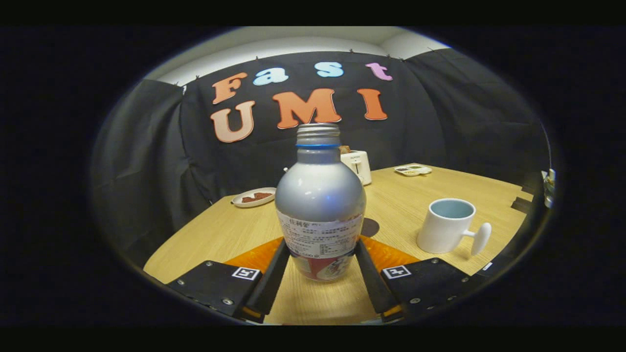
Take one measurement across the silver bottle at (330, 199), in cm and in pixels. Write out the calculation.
Physical size: about 5.9 cm
Opposite edges: (277, 213), (364, 191)
Size in the image = sqrt((364 - 277)^2 + (213 - 191)^2) = 90 px
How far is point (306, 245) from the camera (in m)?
0.10
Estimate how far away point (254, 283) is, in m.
0.06
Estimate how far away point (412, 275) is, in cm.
6.1
